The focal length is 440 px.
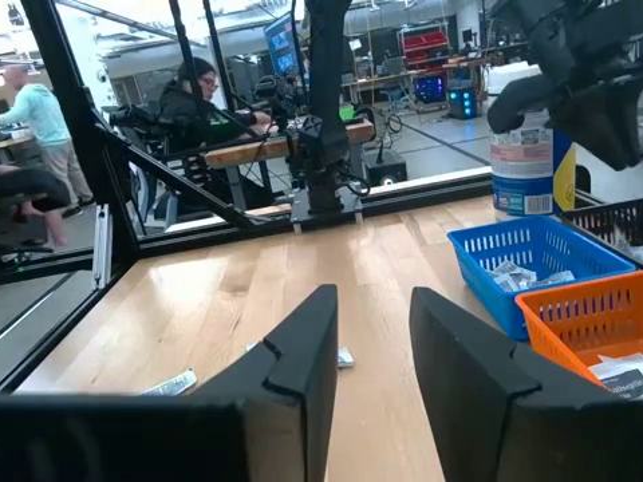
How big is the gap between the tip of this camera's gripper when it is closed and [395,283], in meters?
0.431

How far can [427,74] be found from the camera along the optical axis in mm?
4394

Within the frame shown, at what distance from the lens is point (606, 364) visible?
1.078ft

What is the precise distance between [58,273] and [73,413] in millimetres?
842

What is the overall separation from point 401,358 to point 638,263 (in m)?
0.231

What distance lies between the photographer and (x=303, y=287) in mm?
566

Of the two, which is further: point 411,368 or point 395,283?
point 395,283

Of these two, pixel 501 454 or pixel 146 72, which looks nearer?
pixel 501 454

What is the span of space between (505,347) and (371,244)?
1.945ft

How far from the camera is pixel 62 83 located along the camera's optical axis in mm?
618

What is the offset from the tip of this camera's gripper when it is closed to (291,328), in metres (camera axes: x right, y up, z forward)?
(-0.019, 0.003, -0.030)

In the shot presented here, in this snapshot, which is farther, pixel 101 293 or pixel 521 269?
pixel 101 293

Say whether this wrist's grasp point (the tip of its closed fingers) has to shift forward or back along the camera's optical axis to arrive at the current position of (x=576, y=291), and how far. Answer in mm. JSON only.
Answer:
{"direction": "forward", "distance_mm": 241}

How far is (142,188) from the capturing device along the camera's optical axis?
0.750 metres

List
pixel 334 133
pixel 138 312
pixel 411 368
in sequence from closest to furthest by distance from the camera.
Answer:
1. pixel 411 368
2. pixel 138 312
3. pixel 334 133

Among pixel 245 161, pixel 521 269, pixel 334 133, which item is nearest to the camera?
pixel 521 269

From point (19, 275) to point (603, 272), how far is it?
853mm

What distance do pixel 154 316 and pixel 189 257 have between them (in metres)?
0.196

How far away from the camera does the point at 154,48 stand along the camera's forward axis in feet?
12.066

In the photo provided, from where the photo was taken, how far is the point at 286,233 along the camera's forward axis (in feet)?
2.515

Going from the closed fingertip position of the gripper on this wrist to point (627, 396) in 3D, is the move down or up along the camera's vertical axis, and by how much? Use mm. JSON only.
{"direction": "down", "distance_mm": 85}

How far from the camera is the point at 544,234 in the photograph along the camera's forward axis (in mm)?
491

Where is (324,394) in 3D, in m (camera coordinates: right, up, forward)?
(0.001, -0.028, 0.078)

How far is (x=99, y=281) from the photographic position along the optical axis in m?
0.635

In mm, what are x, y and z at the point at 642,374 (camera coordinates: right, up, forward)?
(235, -98, 307)

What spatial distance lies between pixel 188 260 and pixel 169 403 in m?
0.728

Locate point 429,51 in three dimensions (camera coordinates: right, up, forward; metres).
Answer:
(1.092, 1.916, 4.347)
